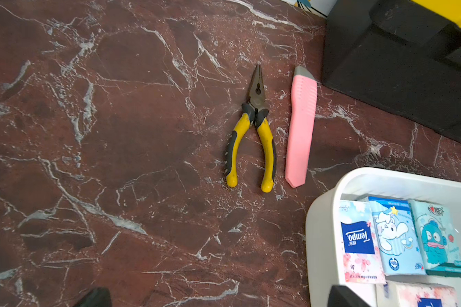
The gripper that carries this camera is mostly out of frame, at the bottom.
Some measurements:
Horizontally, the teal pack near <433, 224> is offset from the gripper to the right.
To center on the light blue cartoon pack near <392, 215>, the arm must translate right.
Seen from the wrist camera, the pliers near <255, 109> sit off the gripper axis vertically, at 1.9 centimeters up.
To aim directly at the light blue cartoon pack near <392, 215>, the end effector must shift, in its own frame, down.
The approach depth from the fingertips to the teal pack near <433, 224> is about 13.7 centimeters.
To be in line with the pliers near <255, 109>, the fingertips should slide 4.3 centimeters to the right.
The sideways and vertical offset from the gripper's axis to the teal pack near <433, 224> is 23.6 centimeters to the right and 8.1 centimeters down.
